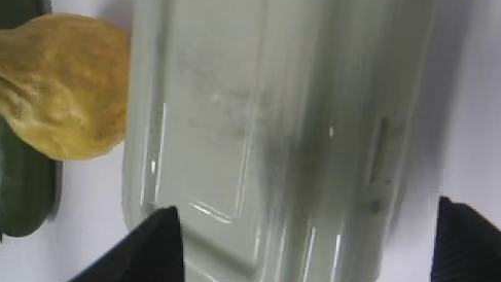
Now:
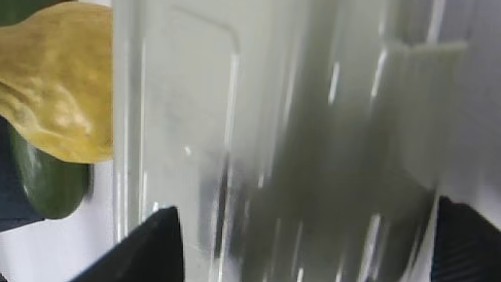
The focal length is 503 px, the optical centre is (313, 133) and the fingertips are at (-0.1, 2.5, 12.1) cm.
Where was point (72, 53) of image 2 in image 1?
[68, 52]
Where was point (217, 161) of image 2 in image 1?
[245, 99]
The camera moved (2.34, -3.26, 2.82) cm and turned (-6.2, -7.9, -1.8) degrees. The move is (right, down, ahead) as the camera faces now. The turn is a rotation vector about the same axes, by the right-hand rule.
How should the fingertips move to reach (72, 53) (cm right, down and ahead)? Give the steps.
In image 1: (68, 52)
Lens distortion: small
Without the rotation = (68, 52) rotated by (6.2, 7.9, 1.8) degrees = (148, -5)
Disparity in x = 148 − 72 = 76 px
Pixels from centre = 148 − 313 = -165 px
Depth = (focal length × move right − pixels from centre × move ahead) / disparity = (503 × 2.34 − (-165) × 2.82) / 76 = (1177.02 − (-465.3)) / 76 = 1642.32 / 76 = 21.6 cm
Right of the camera = (x − centre x) × depth / focal length = (72 − 313) × 21.6 / 503 = -10.3 cm
Down from the camera = (y − centre y) × depth / focal length = (53 − 133) × 21.6 / 503 = -3.4 cm
From the fingertips = (right, down, depth) − fingertips = (-10.3, -3.4, 21.6) − (-0.1, 2.5, 12.1) = (-10.2, -5.9, 9.5) cm
Between the fingers? no
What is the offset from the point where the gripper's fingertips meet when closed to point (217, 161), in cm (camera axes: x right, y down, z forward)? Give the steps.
In image 1: (245, 99)
Lens distortion: small
Without the rotation = (245, 99) rotated by (6.2, 7.9, 1.8) degrees = (316, 43)
Disparity in y = 43 − 161 = -118 px
Pixels from centre = 43 − 133 = -90 px
Depth = (focal length × move down − pixels from centre × move ahead) / disparity = (503 × (-3.26) − (-90) × 2.82) / (-118) = (-1639.78 − (-253.8)) / (-118) = -1385.98 / (-118) = 11.7 cm
Right of the camera = (x − centre x) × depth / focal length = (217 − 313) × 11.7 / 503 = -2.2 cm
Down from the camera = (y − centre y) × depth / focal length = (161 − 133) × 11.7 / 503 = 0.7 cm
From the fingertips = (right, down, depth) − fingertips = (-2.2, 0.7, 11.7) − (-0.1, 2.5, 12.1) = (-2.1, -1.8, -0.4) cm
Between the fingers? no
